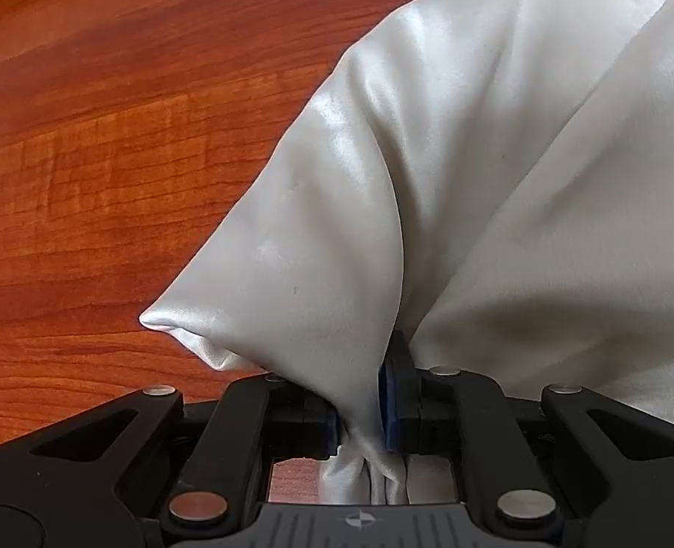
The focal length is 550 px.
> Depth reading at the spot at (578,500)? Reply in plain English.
7.2 centimetres or so.
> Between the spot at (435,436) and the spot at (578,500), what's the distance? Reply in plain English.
About 3.1 centimetres, straight-line.
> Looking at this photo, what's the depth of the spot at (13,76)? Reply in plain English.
Roughly 26.5 centimetres.
